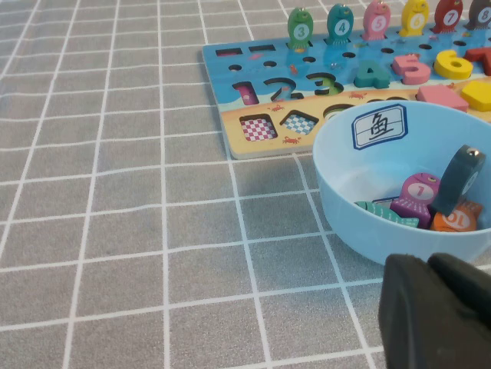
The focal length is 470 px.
| breadth of the peg located at column 466, row 164 | 1.5cm. |
| the peg located at column 466, row 164 size along longest axis | 4.1cm. |
